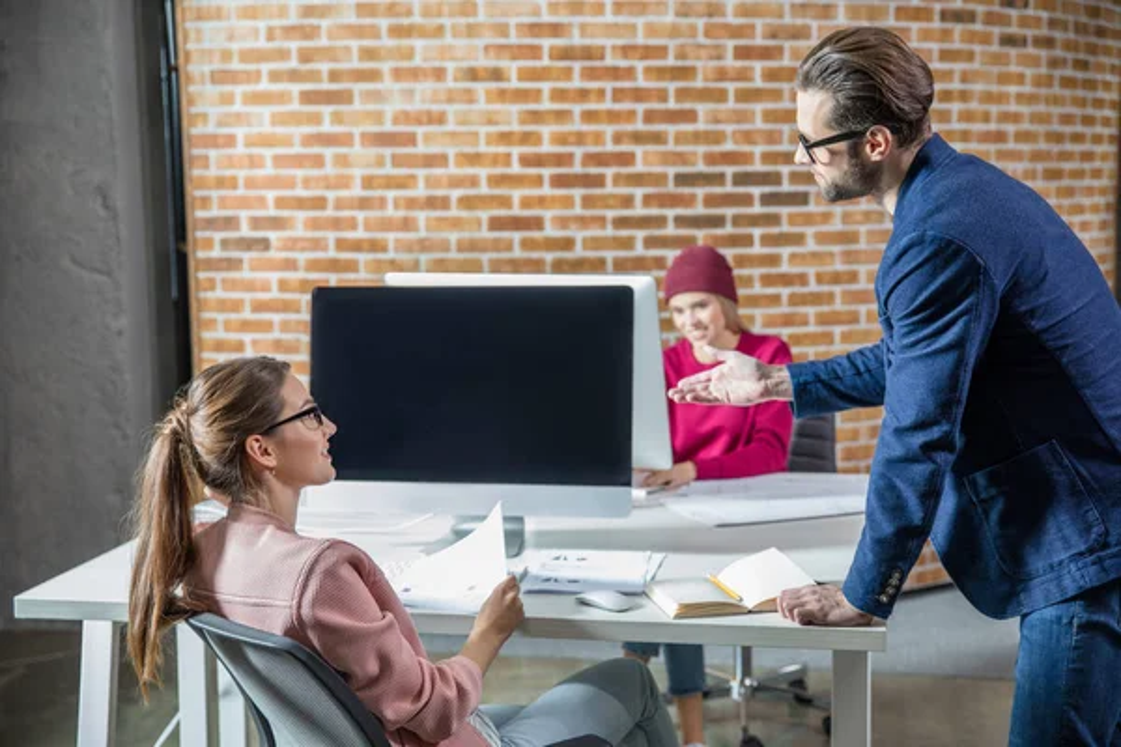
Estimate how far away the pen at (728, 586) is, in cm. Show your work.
Edge pixels: (711, 575), (743, 600)
Physical size parallel to the image plane ≈ 6.8 cm
Size in pixels = √((743 - 711)² + (600 - 575)²) = 41 px
Focal length ≈ 1230 px
Depth = focal length · physical size / size in pixels = 1230 · 6.8 / 41 = 204.0 cm
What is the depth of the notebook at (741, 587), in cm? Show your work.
Edge pixels: (662, 611), (804, 570)
Physical size parallel to the image plane ≈ 23.8 cm
Size in pixels = √((804 - 662)² + (611 - 570)²) = 148 px
Depth = focal length · physical size / size in pixels = 1230 · 23.8 / 148 = 197.8 cm
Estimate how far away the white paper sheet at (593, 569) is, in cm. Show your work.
Edge pixels: (524, 571), (658, 571)
Physical size parallel to the image plane ≈ 23.4 cm
Size in pixels = 658 - 524 = 134 px
Depth = focal length · physical size / size in pixels = 1230 · 23.4 / 134 = 214.8 cm
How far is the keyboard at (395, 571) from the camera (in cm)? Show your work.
Edge pixels: (378, 564), (416, 560)
Physical size parallel to the image plane ≈ 6.9 cm
Size in pixels = √((416 - 378)² + (564 - 560)²) = 38 px
Depth = focal length · physical size / size in pixels = 1230 · 6.9 / 38 = 223.3 cm
